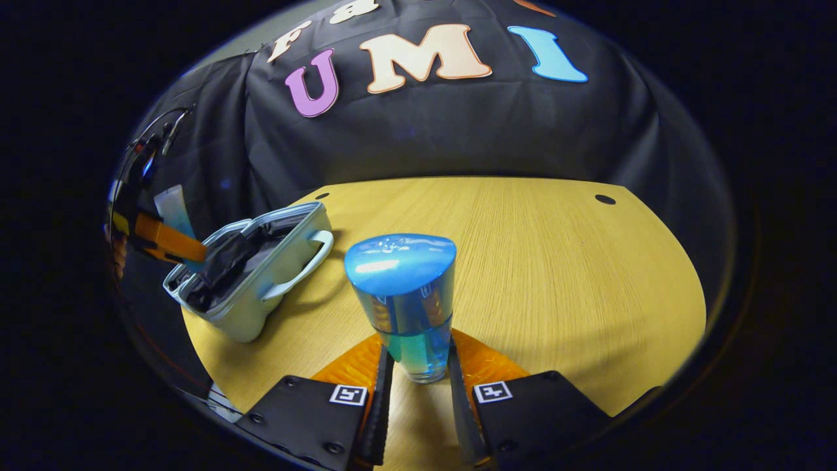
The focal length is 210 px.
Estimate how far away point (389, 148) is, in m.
0.625
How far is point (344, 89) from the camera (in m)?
0.507
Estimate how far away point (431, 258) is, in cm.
7.2
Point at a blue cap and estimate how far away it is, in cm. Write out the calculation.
Pixel: (399, 263)
Edges: (352, 284), (452, 284)
Apparent size = 452 - 352 = 100 px
True size ≈ 3.5 cm
Distance = focal length × true size / apparent size = 210 × 3.5 / 100 = 7.3 cm
